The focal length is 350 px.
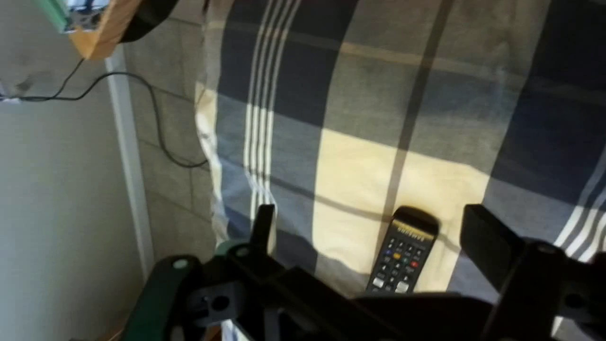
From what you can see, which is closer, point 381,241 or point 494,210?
point 494,210

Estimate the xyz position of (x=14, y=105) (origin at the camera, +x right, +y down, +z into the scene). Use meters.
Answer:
(-1.035, -0.239, 1.236)

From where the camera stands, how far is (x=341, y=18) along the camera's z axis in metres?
0.301

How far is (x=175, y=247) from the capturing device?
2.063m

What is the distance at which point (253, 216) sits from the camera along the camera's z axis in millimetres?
452

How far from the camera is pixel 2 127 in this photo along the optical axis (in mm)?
1222

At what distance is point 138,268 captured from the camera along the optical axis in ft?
6.703

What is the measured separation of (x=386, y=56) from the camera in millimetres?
291

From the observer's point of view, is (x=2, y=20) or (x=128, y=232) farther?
(x=128, y=232)

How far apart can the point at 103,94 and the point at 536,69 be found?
1.681 metres

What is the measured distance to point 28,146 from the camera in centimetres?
131.6

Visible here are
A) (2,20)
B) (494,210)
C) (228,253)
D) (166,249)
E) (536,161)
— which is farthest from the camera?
(166,249)

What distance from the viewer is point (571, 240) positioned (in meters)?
0.278

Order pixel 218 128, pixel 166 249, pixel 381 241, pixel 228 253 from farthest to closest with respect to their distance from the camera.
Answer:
1. pixel 166 249
2. pixel 218 128
3. pixel 381 241
4. pixel 228 253

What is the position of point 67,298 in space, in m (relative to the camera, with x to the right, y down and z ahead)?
(-1.145, 0.603, 1.672)

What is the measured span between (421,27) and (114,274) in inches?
82.11

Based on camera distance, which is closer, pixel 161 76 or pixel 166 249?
pixel 161 76

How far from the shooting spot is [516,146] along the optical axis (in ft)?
0.889

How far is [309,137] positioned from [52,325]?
1.916m

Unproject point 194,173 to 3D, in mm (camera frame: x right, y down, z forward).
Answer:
(-533, 1, 1666)

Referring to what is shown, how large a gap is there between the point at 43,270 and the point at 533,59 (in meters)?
1.890

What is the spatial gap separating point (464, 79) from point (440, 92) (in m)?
0.019

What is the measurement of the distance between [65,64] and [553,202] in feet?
5.304
